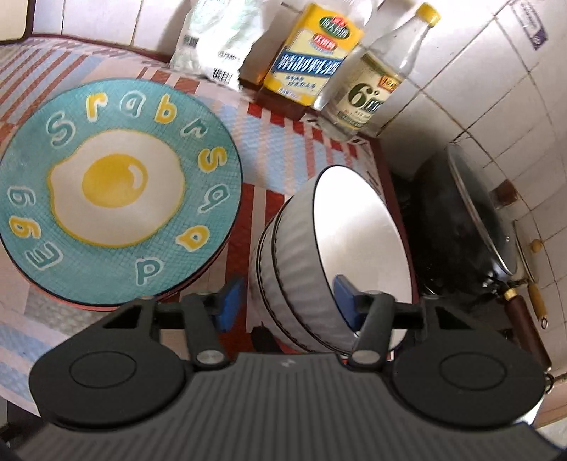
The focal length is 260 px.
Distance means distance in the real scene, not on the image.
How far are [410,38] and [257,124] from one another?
235 millimetres

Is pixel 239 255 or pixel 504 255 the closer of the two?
pixel 239 255

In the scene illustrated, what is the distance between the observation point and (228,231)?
0.173 meters

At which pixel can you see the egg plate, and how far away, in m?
(121,188), 0.176 m

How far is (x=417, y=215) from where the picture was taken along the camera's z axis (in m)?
0.364

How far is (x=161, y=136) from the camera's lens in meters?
0.212

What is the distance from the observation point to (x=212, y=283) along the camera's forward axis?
201mm

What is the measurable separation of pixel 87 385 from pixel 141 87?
246 mm

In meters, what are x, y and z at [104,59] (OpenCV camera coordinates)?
(-0.247, -0.218, 0.246)

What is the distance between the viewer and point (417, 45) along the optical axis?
256 mm

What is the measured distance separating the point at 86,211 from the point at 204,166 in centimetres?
10.5

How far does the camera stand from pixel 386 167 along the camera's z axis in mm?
421

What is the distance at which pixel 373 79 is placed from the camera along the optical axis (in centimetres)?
29.4

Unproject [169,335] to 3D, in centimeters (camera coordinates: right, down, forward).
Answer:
(-8.2, 8.2, 16.0)

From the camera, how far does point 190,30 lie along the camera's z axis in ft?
0.827

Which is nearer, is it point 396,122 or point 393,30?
point 393,30

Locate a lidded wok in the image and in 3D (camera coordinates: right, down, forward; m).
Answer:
(471, 220), at (0.241, 0.001, 0.281)

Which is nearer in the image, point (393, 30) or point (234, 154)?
point (234, 154)

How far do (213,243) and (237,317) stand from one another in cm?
6.8
